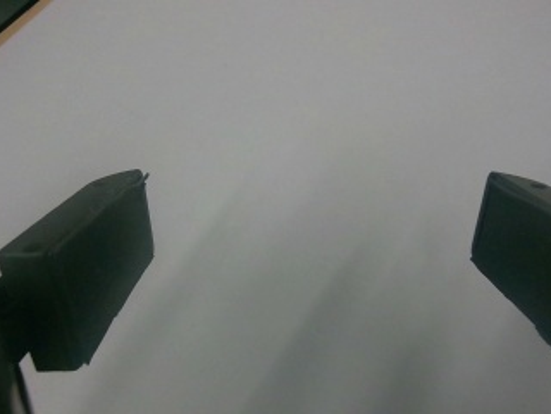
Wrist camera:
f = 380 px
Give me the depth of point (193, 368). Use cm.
~14.6 cm.
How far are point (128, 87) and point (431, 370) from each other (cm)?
~22.9 cm.
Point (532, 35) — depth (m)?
~0.174 m.
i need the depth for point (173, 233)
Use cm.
~17.9 cm.
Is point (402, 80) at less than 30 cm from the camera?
Yes.
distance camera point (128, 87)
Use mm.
~241 mm.
